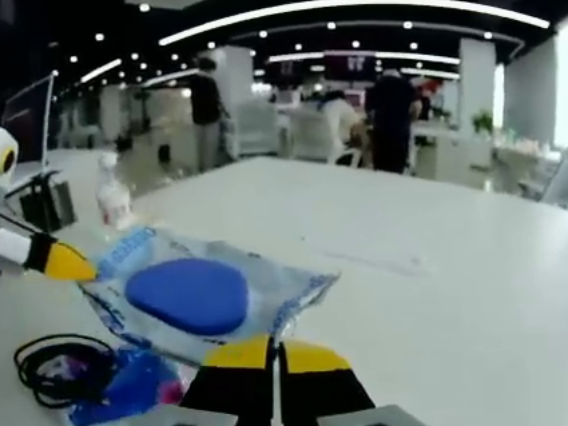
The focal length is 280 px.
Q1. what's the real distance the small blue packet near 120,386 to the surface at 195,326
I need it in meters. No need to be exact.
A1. 0.12 meters or so.

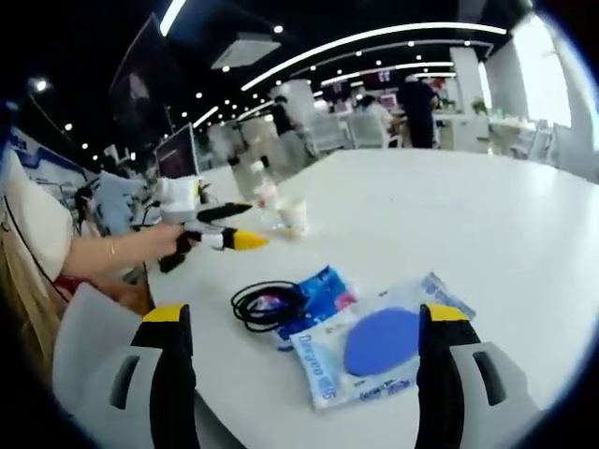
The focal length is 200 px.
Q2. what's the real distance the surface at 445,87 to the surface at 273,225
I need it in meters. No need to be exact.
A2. 5.57 meters or so.

